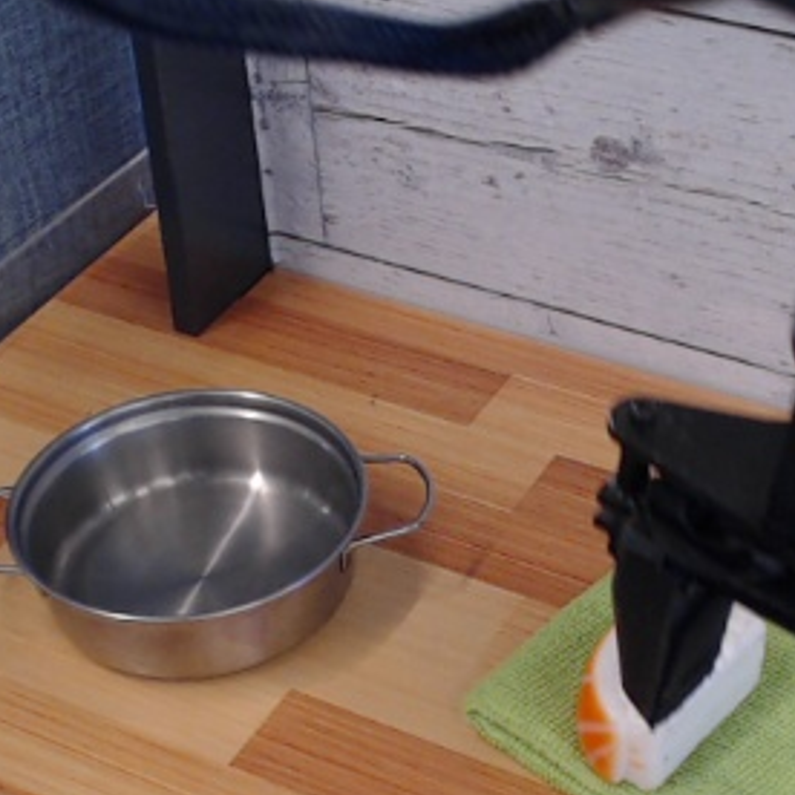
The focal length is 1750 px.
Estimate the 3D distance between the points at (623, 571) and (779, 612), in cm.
3.1
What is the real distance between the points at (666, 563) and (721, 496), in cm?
1.9
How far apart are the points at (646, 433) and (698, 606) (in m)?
0.042
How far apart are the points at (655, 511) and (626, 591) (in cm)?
1.8
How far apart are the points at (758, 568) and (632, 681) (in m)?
0.043
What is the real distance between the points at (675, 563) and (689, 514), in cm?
1.0
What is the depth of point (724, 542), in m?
0.332
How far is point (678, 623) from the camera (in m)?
0.340
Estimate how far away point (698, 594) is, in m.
0.342
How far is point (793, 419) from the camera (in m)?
0.292
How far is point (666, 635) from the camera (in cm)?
34.0
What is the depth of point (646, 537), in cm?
32.8
